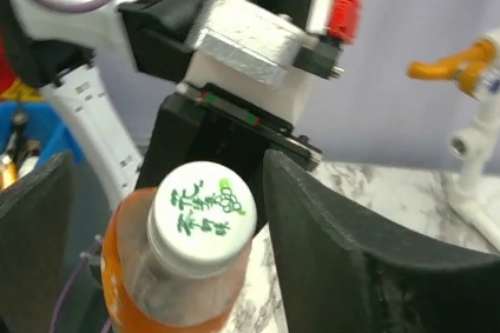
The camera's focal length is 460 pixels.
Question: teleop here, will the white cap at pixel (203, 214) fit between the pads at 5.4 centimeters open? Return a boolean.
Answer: true

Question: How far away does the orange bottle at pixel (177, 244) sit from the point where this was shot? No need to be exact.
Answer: 5 inches

